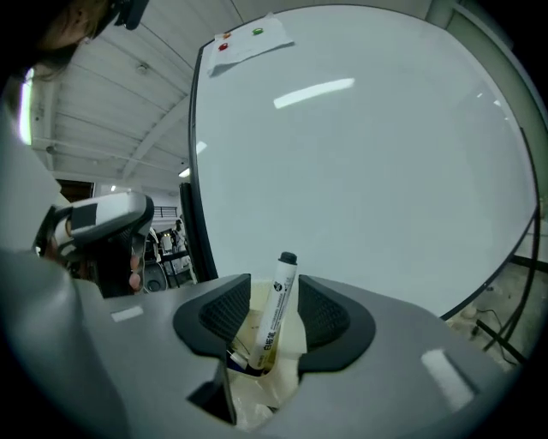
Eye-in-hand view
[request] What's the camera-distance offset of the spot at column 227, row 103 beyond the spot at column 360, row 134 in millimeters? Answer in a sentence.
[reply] The extra depth of the spot at column 227, row 103 over the spot at column 360, row 134 is 49 mm.
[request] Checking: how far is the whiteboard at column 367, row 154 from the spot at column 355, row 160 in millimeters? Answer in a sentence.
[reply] The 3D distance between the whiteboard at column 367, row 154 and the spot at column 355, row 160 comes to 17 mm.
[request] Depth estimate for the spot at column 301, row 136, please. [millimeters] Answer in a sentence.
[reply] The distance from the camera to the spot at column 301, row 136 is 141 mm.
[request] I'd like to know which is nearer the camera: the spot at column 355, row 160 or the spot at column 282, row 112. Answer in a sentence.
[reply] From the camera's viewpoint, the closer of the spot at column 355, row 160 and the spot at column 282, row 112 is the spot at column 355, row 160.
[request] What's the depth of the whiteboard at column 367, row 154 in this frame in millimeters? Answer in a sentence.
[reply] The whiteboard at column 367, row 154 is at a depth of 121 mm.
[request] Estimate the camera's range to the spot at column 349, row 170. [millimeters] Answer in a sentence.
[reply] Looking through the camera, the spot at column 349, row 170 is about 128 mm away.
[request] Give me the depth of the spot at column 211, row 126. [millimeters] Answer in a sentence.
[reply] The estimated depth of the spot at column 211, row 126 from the camera is 179 mm.
